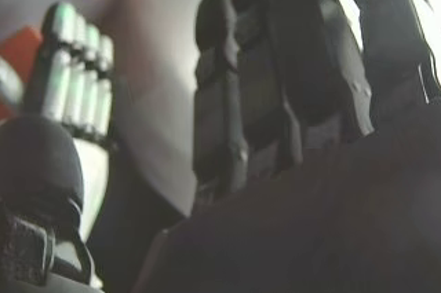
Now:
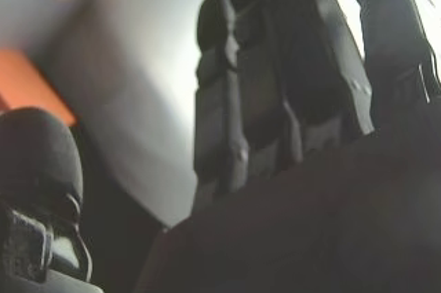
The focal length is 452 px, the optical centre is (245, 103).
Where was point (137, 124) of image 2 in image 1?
[165, 122]
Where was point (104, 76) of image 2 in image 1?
[133, 75]
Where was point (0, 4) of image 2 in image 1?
[40, 4]
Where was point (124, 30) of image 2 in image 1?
[155, 30]
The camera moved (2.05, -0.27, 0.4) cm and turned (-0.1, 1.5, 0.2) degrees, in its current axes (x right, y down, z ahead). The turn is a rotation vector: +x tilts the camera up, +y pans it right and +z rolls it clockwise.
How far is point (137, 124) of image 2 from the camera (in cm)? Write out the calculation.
Same point in image 1: (165, 122)
Lens distortion: small
With the camera's turn undone = (165, 122) rotated by (0.1, -1.5, -0.2) degrees = (153, 122)
Shift in x = 153 - 137 = 16 px
Pixels from centre = 153 - 245 = -92 px
Depth = (focal length · move right - pixels from centre · move ahead) / shift = (452 · 2.05 - (-92) · 0.4) / 16 = (926.6 - (-36.8)) / 16 = 963.4 / 16 = 60.2 cm
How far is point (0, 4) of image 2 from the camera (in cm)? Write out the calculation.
Same point in image 1: (40, 4)
Lens distortion: small
With the camera's turn undone = (40, 4) rotated by (0.1, -1.5, -0.2) degrees = (25, 3)
Shift in x = 25 - 0 = 25 px
Pixels from centre = 25 - 245 = -220 px
Depth = (focal length · move right - pixels from centre · move ahead) / shift = (452 · 2.05 - (-220) · 0.4) / 25 = (926.6 - (-88)) / 25 = 1014.6 / 25 = 40.6 cm
